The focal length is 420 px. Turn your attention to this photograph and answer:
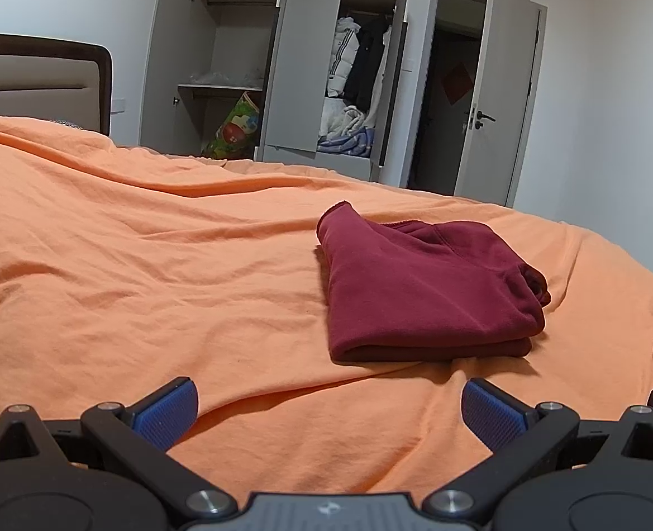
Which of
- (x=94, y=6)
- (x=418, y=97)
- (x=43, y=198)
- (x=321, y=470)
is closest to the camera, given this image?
(x=321, y=470)

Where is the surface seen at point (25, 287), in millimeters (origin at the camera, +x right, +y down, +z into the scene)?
(-221, 14, 250)

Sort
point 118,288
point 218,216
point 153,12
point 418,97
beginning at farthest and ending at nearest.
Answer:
point 418,97
point 153,12
point 218,216
point 118,288

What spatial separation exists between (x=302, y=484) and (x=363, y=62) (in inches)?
126.64

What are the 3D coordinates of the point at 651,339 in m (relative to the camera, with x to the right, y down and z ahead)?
(0.449, 0.098, 0.444)

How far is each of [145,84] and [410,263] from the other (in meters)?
2.859

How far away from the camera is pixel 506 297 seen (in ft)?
1.172

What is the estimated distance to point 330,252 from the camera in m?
0.415

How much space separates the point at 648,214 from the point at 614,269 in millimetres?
1641

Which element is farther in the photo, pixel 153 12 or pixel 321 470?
pixel 153 12

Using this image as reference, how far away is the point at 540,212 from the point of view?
3044 millimetres

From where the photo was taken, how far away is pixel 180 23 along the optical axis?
2742 millimetres

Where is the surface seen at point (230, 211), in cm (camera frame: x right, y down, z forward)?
(-15.6, -8.9, 67.0)

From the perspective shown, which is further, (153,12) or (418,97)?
(418,97)

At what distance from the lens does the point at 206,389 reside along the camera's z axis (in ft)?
0.802

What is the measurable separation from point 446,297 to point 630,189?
2.438 metres

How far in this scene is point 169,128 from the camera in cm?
304.0

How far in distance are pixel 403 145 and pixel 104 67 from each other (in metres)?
2.119

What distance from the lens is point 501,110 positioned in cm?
256.6

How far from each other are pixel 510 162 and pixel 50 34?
124.51 inches

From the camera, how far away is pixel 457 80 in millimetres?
4084

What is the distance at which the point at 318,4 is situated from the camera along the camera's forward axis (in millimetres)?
2654
